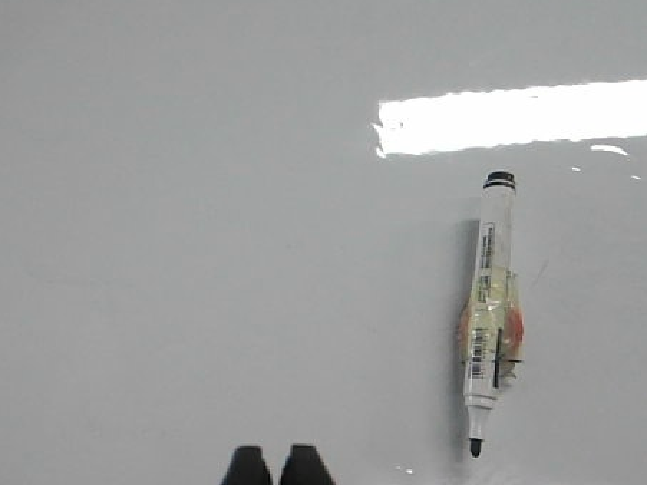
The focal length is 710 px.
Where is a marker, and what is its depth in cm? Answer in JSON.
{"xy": [492, 317], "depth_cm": 32.4}
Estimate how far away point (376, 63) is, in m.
0.41
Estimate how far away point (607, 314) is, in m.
0.35
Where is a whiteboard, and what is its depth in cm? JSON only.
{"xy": [125, 248], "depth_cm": 37.3}
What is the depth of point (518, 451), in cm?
32.8
